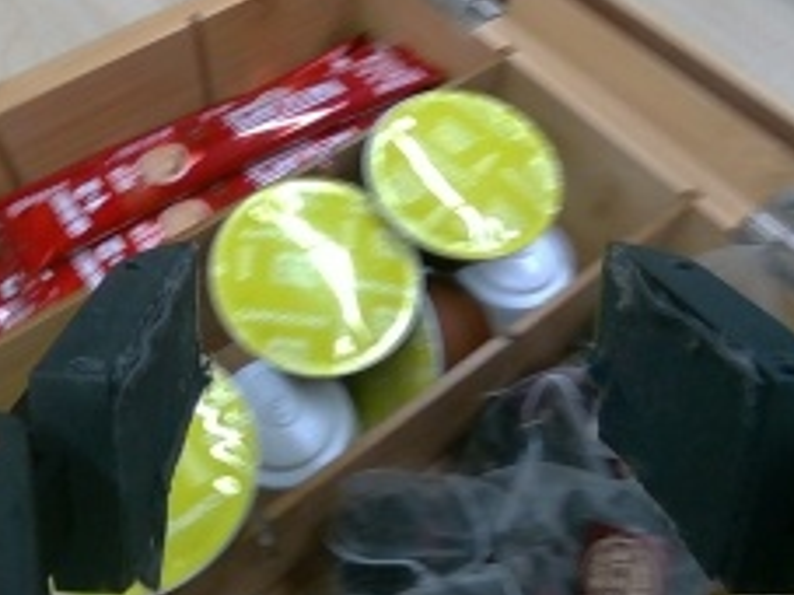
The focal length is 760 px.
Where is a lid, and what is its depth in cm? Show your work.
Position in the image: (313, 271)
Opposite edges: (246, 201), (377, 361)
Size in pixels = sqrt((377 - 246)**2 + (361 - 201)**2) = 207 px
True size ~ 5.2 cm
Distance = focal length * true size / size in pixels = 760 * 5.2 / 207 = 19.1 cm
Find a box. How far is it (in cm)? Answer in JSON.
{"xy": [725, 99], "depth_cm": 20.2}
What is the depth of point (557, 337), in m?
0.198
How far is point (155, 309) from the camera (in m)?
0.082
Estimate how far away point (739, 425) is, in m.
0.071
